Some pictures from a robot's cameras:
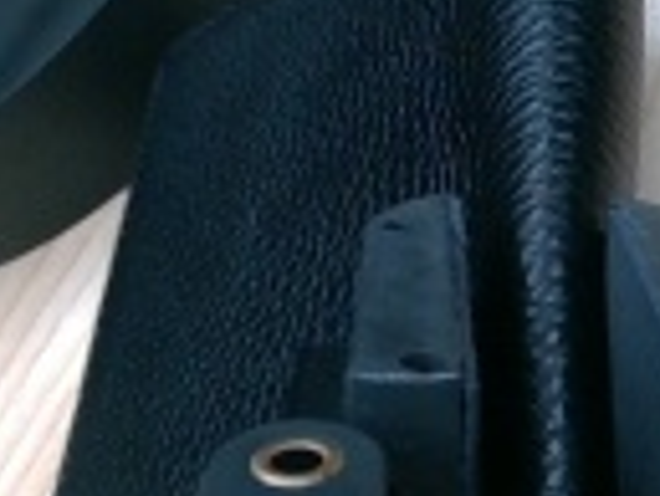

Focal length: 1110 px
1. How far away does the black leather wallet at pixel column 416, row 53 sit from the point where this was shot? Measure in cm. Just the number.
14
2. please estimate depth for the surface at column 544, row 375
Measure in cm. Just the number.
9
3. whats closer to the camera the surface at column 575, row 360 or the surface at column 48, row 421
surface at column 575, row 360
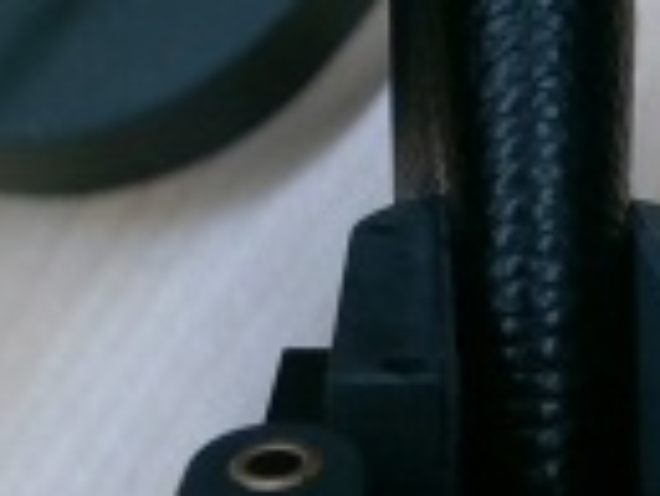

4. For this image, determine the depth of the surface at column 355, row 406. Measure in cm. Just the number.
8
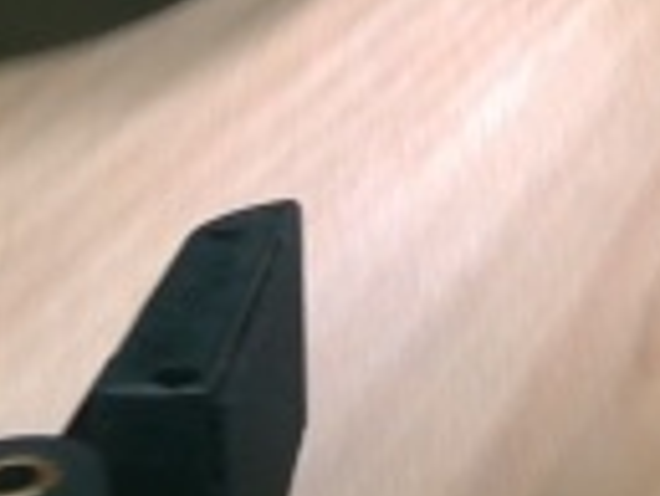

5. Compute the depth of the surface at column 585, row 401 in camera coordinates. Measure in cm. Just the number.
15
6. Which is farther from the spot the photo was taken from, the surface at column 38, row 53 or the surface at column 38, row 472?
surface at column 38, row 53
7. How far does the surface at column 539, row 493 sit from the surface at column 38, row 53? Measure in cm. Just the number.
11
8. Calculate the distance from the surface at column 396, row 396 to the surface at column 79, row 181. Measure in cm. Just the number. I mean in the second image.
18
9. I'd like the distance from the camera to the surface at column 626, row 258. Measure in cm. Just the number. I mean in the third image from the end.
9
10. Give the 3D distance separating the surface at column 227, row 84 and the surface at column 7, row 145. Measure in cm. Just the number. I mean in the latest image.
4
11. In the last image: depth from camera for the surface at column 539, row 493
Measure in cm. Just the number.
14
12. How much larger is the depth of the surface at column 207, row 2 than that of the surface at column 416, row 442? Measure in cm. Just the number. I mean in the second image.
19
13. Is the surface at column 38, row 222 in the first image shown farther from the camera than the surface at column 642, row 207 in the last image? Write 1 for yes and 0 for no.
1
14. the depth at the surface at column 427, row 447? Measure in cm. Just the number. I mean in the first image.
8
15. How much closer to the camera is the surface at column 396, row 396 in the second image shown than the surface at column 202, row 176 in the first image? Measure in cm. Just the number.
9
